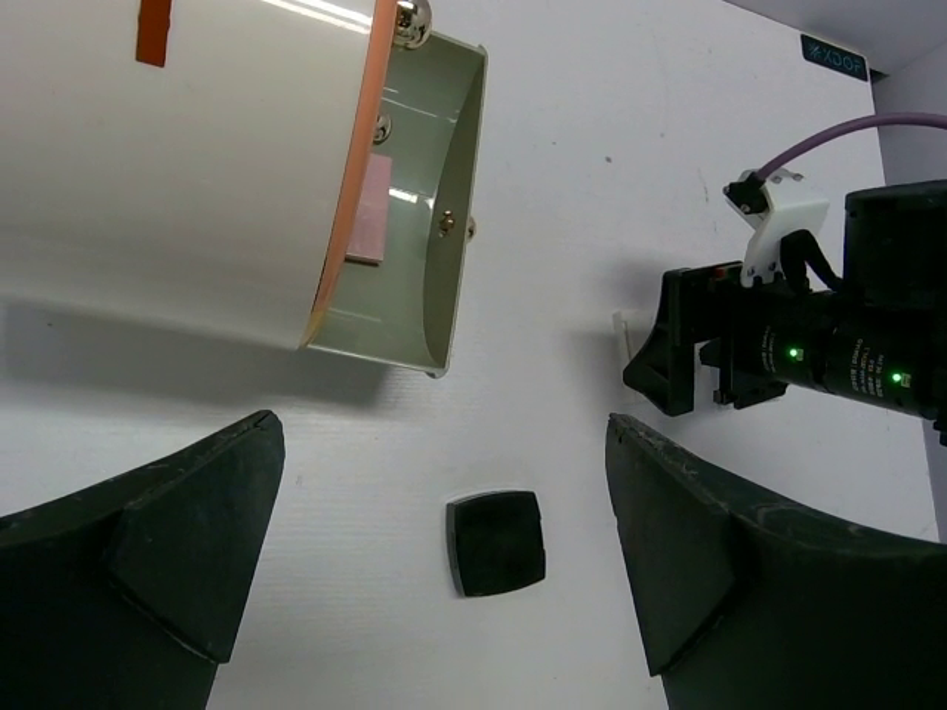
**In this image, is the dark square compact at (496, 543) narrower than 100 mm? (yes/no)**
yes

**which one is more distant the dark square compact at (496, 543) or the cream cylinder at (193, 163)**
It's the dark square compact.

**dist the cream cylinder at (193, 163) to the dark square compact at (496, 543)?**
My estimate is 31.1 cm.

